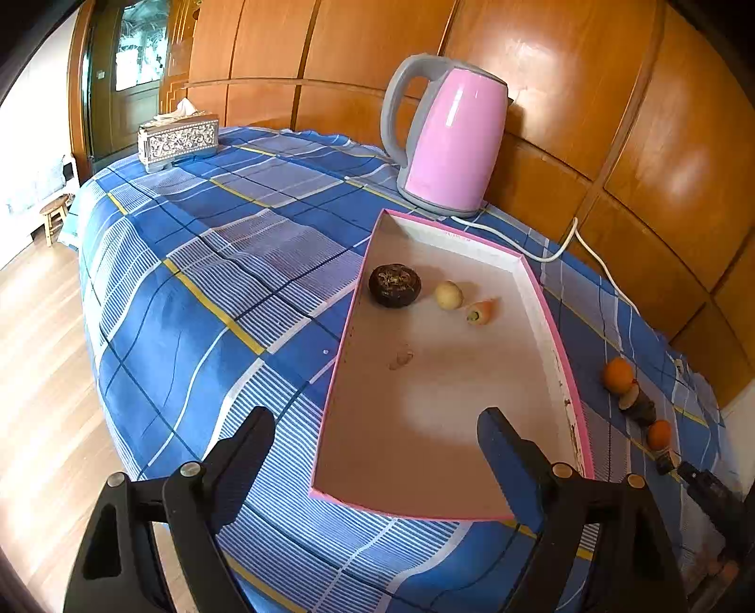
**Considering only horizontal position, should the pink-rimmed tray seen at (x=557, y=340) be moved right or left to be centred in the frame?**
Left

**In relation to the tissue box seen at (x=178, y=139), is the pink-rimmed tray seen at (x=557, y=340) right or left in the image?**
Right

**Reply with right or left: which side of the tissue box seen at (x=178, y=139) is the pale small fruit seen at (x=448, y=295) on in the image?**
Right

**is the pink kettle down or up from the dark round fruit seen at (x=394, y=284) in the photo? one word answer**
Up

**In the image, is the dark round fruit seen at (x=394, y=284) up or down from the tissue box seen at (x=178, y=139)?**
Down

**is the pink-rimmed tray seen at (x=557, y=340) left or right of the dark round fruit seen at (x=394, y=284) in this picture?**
Right

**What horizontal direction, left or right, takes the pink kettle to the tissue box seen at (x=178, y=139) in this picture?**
Left

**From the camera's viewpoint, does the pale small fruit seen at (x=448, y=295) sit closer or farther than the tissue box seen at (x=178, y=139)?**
Closer

